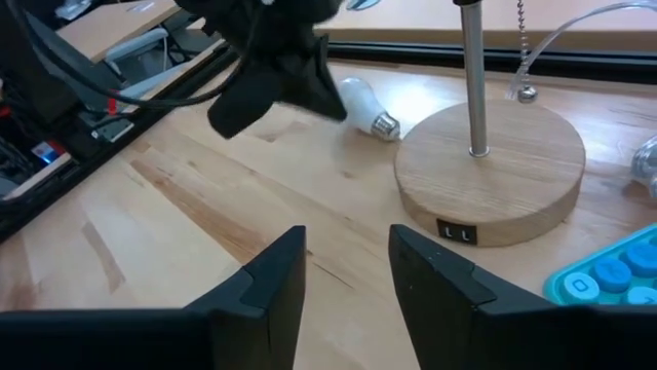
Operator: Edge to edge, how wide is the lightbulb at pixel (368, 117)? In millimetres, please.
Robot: 38 mm
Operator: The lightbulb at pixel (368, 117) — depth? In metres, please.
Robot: 0.362 m
